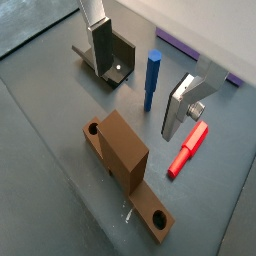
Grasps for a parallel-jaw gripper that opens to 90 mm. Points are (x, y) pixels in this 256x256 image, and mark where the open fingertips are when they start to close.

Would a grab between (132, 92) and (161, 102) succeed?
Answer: No

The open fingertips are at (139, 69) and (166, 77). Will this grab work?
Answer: Yes

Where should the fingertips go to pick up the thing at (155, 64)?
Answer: [[139, 72], [164, 77]]

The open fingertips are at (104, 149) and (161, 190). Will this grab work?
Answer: No

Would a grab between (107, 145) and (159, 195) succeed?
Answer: No

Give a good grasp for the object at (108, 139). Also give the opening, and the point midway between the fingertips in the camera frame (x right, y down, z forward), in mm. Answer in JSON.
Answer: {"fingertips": [[100, 179], [140, 130]], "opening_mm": 74, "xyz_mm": [-4, 25, 206]}

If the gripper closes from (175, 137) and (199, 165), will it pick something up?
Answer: Yes

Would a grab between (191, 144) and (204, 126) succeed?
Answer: No

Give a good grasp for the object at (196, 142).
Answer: [[176, 140], [198, 162]]

